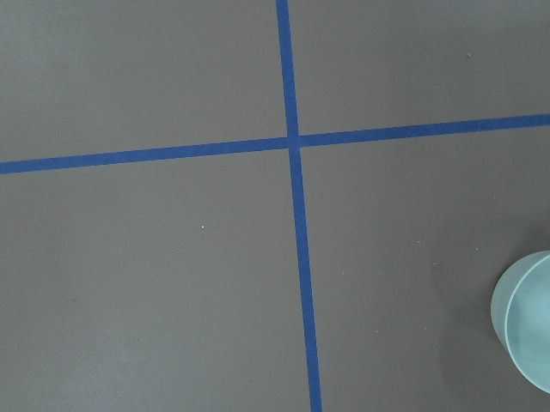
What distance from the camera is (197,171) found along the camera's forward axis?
14.01 inches

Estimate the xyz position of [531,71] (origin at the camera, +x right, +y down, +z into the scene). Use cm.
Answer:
(22.3, -11.8, 34.5)

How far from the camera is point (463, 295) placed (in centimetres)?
35.6

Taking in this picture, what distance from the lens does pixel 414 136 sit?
0.350 meters

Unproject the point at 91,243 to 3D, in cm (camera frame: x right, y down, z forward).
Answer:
(-16.6, 3.2, 36.1)

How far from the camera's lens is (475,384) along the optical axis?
1.183 feet

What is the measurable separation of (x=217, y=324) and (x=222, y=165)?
0.144 metres

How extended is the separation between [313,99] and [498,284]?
0.230 m

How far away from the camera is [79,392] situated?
1.211 feet

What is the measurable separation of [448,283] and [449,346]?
57 mm

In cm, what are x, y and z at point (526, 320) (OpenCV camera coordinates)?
(22.3, 10.0, 35.3)

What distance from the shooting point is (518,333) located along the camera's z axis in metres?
0.353

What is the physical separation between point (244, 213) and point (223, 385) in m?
0.160

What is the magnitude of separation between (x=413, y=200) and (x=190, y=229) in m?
0.201

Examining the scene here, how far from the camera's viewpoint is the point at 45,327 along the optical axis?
367 millimetres

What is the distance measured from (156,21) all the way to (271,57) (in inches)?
4.18

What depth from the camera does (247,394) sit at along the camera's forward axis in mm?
366

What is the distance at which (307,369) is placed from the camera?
36.3 cm
